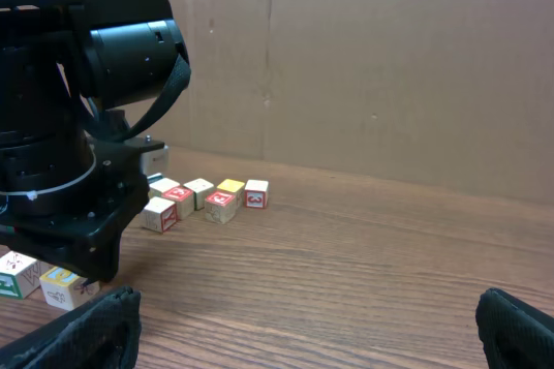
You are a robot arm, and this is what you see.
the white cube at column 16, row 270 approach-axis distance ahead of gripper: 158 millimeters
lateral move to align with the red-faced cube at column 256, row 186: 88 millimeters to the left
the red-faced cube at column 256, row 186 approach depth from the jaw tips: 357 millimeters
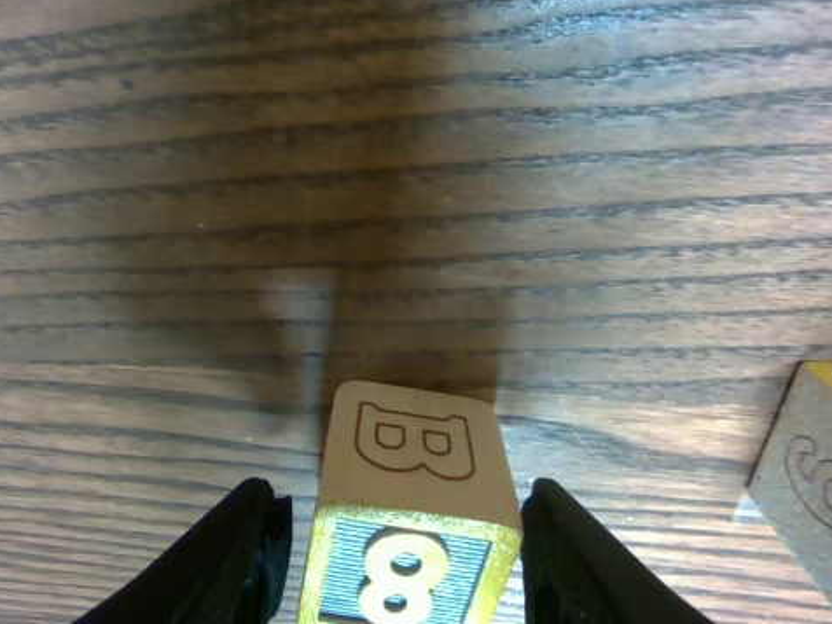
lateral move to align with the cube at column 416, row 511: 5 millimeters to the right
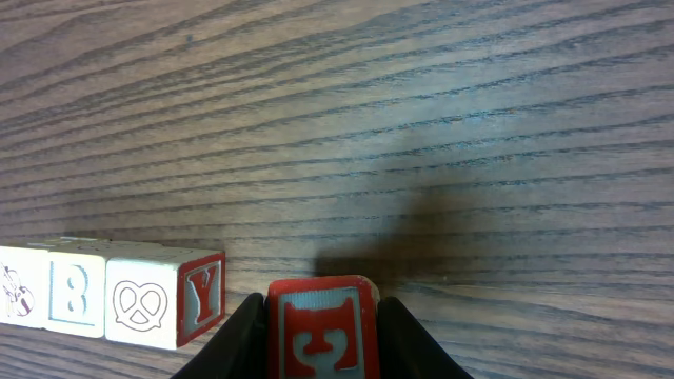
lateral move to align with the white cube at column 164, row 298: 58 millimeters to the left
